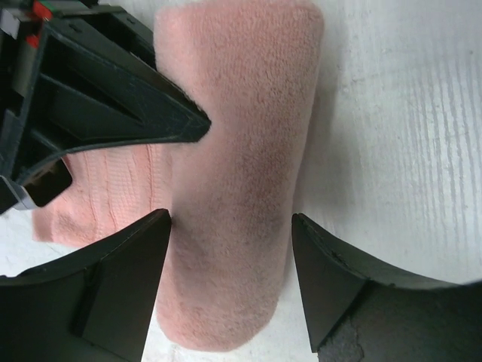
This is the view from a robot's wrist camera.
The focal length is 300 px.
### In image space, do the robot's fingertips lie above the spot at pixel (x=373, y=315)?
yep

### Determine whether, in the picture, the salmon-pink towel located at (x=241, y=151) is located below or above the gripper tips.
above

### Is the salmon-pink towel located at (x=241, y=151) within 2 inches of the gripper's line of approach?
yep

